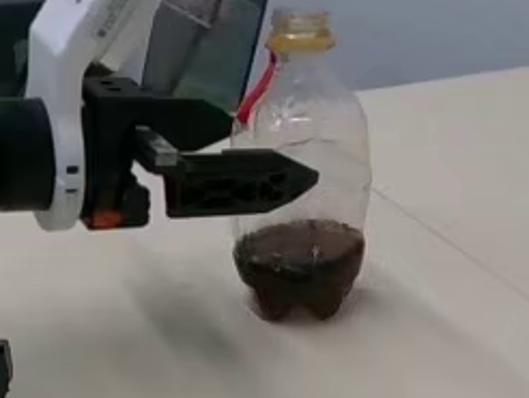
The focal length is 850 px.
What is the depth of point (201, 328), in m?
0.434
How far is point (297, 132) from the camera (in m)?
0.402
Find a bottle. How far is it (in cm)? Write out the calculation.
Location: (299, 252)
Edge pixels: (299, 11), (304, 308)
Span in pixels = sqrt((304 - 299)^2 + (308 - 11)^2) = 297 px
Real span: about 14.5 cm
Distance = focal length * real span / span in pixels = 850 * 14.5 / 297 = 41.5 cm
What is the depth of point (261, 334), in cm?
42.6
